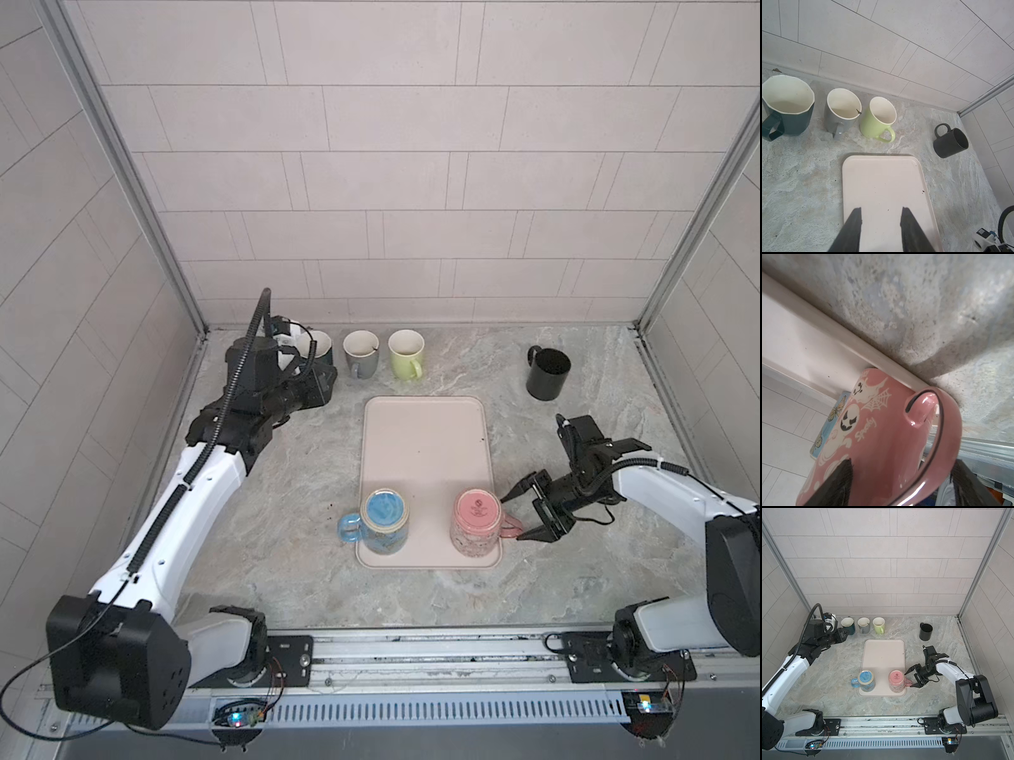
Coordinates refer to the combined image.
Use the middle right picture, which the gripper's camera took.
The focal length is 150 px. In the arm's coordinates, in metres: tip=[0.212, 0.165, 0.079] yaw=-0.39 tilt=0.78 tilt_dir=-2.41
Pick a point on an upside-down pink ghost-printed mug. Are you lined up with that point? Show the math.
Upside-down pink ghost-printed mug: pixel (880, 446)
Spot straight below the gripper: (921, 407)
Offset right in the picture ≈ -0.016 m
Offset up in the picture ≈ -0.005 m
Picture right, in the arm's axes = (cos(yaw), sin(yaw)) = (cos(-0.39), sin(-0.39)) = (0.925, -0.380)
Picture up, in the arm's axes = (-sin(yaw), cos(yaw)) = (0.380, 0.925)
Move = offset right · picture right + offset up · picture up = -0.016 · (0.925, -0.380) + (-0.005) · (0.380, 0.925) = (-0.017, 0.001) m
Goal = tip + move = (0.212, 0.165) + (-0.017, 0.001) = (0.195, 0.166) m
Distance to move = √((-0.017)² + 0.001²) = 0.017 m
Lined up (within 0.02 m)? 0.017 < 0.02, so yes
